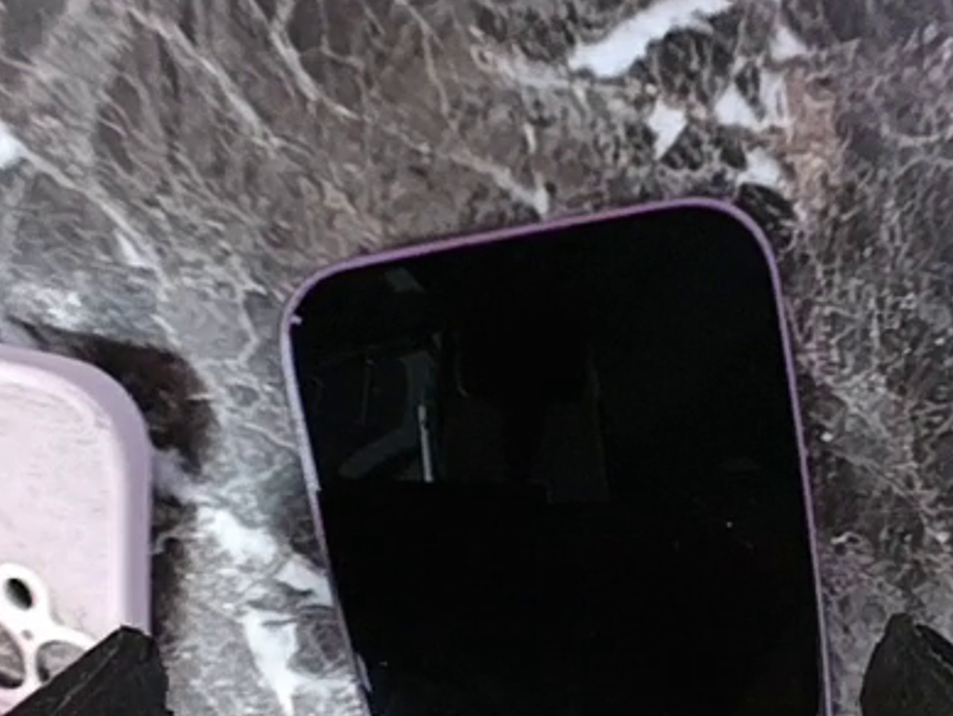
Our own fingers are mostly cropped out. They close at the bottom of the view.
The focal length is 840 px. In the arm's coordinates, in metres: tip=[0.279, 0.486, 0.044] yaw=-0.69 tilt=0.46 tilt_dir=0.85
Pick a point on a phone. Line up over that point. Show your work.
Phone: at (549, 413)
Where the gripper would land: (520, 611)
Gap right in the picture ≈ 0.004 m
Gap up in the picture ≈ 0.031 m
Picture right, in the arm's axes = (cos(yaw), sin(yaw)) = (cos(-0.69), sin(-0.69)) = (0.771, -0.637)
Picture up, in the arm's axes = (-sin(yaw), cos(yaw)) = (0.637, 0.771)
Move = gap right · picture right + gap up · picture up = 0.004 · (0.771, -0.637) + 0.031 · (0.637, 0.771) = (0.023, 0.021) m
Target = tip + move = (0.279, 0.486) + (0.023, 0.021) = (0.302, 0.507) m
Distance to move = √(0.023² + 0.021²) = 0.031 m
Lined up to begin with (within 0.02 m)? 0.031 ≥ 0.02, so no
